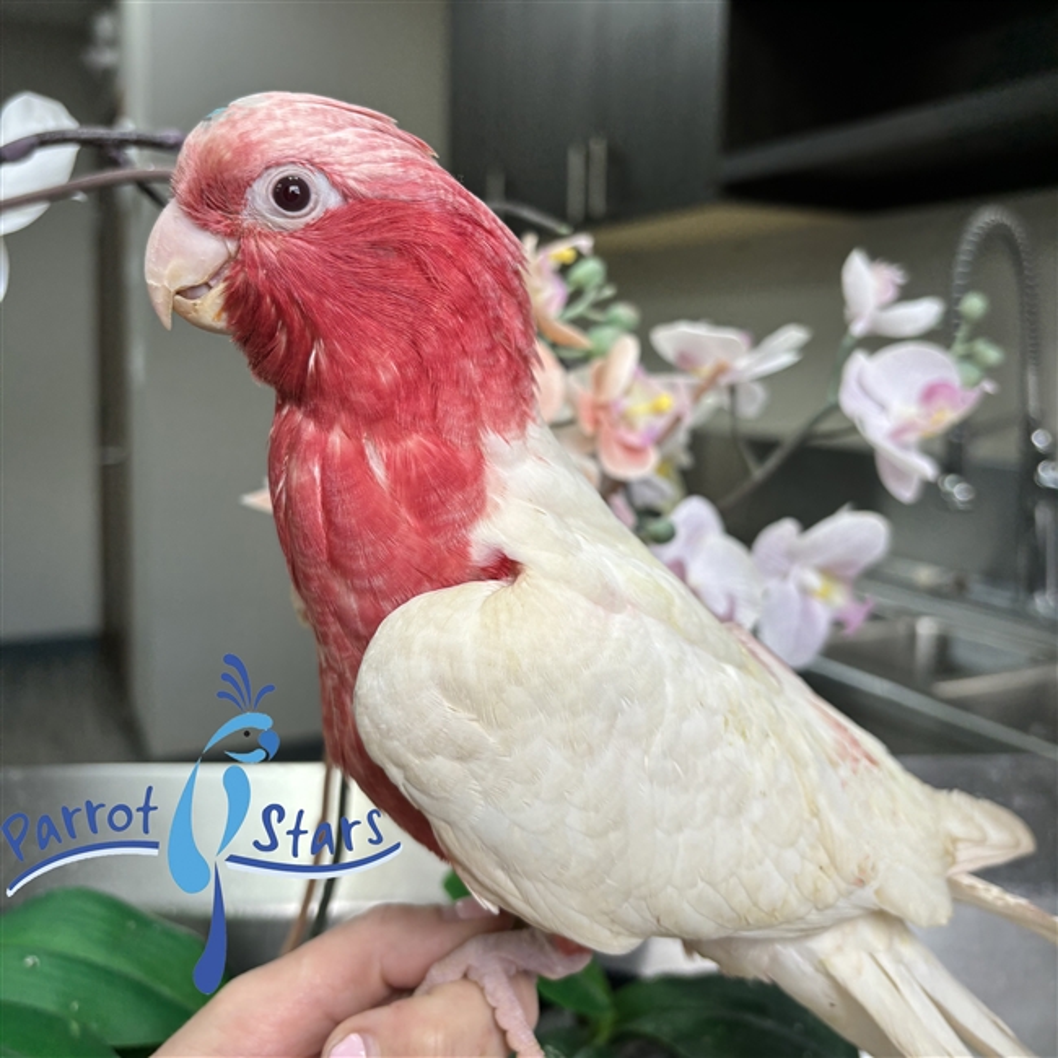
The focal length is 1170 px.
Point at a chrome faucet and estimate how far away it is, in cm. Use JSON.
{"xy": [1027, 424], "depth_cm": 114.4}
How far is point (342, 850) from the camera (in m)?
0.416
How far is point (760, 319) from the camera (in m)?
1.553
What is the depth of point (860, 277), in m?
0.567
